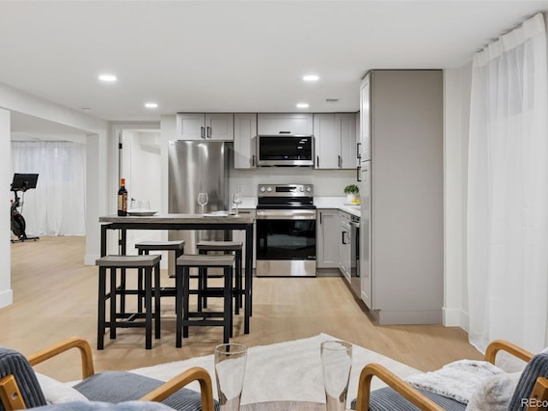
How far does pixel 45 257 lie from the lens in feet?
25.4

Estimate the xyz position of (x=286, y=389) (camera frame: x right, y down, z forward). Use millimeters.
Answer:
(74, 1123, 2654)

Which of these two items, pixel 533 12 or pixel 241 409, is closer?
pixel 241 409

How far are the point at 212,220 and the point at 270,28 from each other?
5.00ft

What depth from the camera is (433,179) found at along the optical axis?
3.95 metres

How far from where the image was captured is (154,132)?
9.34 m

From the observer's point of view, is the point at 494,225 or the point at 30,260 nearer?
the point at 494,225

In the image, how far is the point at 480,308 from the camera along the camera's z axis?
11.1 feet

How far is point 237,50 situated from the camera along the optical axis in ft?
11.0

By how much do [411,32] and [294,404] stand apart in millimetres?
2562

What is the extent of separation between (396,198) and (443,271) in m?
0.80

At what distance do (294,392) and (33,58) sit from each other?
10.8ft

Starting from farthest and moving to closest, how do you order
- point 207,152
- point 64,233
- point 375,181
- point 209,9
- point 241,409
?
point 64,233 → point 207,152 → point 375,181 → point 209,9 → point 241,409

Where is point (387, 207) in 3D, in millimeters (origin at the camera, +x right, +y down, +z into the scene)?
(1032, 22, 3949)

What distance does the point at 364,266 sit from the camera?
4.22 metres

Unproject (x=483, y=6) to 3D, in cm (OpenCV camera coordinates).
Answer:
(125, -118, 258)

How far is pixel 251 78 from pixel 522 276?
9.41 ft

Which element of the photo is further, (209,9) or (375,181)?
(375,181)

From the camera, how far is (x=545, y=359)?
1.06 m

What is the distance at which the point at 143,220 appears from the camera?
11.6 feet

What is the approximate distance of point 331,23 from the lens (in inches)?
111

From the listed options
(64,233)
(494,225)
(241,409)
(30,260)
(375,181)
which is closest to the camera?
(241,409)

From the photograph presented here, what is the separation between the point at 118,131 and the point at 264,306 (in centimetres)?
416
